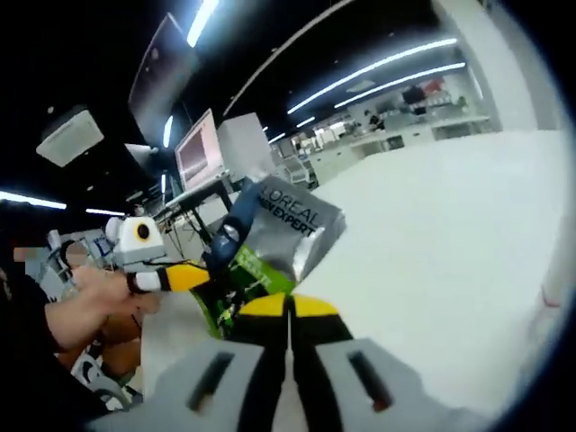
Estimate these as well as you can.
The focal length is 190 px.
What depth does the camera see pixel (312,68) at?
Roughly 10.5 feet.
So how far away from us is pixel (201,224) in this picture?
4.7 feet from the camera.
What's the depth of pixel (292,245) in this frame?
Around 0.5 feet.
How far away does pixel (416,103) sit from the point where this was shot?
I'd estimate 10.6 feet.
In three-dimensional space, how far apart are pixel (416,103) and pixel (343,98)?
Roughly 6.6 feet.
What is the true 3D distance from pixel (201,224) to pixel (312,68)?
About 12.7 feet, straight-line.
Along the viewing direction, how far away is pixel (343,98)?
Estimated at 14.3 feet.
